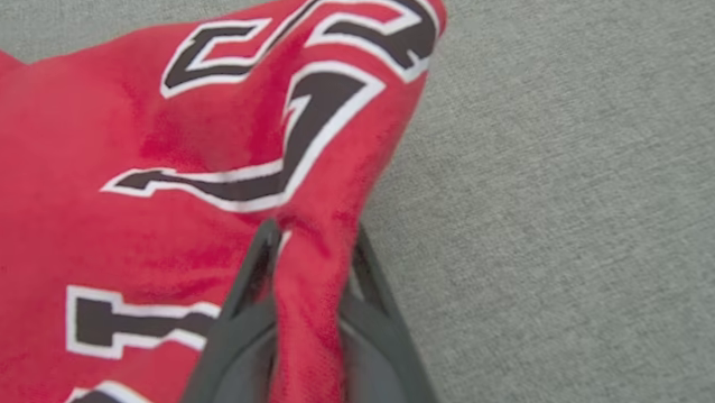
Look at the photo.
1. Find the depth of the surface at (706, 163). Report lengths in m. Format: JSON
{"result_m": 0.165}
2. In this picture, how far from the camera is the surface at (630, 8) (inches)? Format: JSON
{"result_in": 8.2}
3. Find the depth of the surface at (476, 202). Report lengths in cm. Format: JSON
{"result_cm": 16.0}
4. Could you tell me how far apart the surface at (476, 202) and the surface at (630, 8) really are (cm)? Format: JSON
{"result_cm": 10.9}
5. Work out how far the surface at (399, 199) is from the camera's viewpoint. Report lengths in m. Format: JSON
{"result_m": 0.162}
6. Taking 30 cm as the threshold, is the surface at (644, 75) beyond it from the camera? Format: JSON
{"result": false}
